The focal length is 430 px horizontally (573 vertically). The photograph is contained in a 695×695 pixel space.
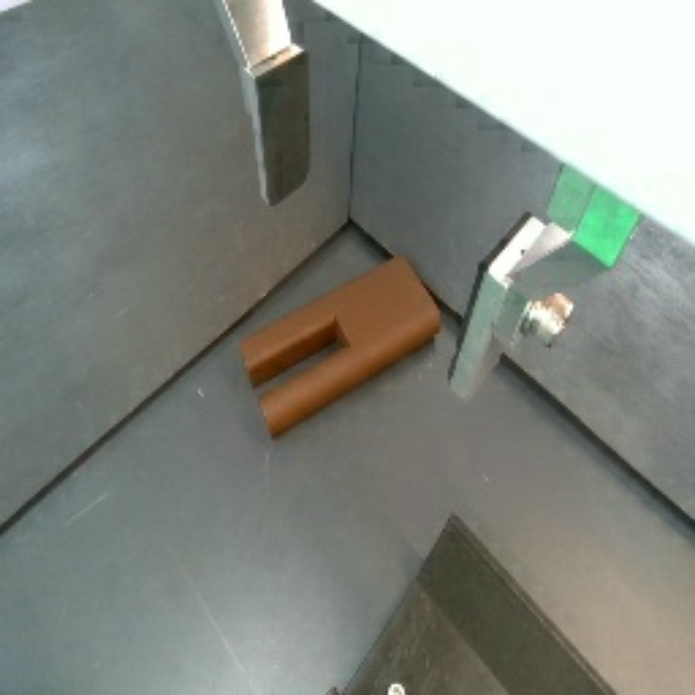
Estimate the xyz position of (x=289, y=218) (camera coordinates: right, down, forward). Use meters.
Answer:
(-0.044, -0.087, 0.374)

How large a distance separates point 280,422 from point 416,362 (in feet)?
0.380

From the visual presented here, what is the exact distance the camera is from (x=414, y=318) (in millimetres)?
334

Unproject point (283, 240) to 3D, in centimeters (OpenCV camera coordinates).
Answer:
(-4.9, -7.2, 37.3)

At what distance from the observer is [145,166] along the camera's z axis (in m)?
0.313

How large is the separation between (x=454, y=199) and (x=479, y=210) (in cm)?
2.2

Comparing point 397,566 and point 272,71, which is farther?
point 397,566

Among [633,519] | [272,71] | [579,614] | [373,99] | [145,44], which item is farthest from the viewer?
[373,99]

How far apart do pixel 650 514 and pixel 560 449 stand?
0.203 ft

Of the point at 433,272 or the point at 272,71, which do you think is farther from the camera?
the point at 433,272

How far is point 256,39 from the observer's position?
0.144 m

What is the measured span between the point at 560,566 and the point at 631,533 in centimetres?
5.4

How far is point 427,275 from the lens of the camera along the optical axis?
36.7 cm

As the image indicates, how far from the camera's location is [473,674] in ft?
0.781

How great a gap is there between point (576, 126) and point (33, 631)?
0.332 m

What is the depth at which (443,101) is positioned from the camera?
363 mm

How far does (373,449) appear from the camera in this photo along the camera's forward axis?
310mm

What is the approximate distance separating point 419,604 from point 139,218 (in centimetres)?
27.8

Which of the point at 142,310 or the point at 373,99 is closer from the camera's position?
the point at 142,310

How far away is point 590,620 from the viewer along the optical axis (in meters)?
0.257

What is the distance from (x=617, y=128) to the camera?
0.060 metres

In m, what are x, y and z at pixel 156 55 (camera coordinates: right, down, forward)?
(-0.137, -0.165, 0.314)

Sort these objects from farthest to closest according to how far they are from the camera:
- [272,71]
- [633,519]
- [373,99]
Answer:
[373,99] → [633,519] → [272,71]
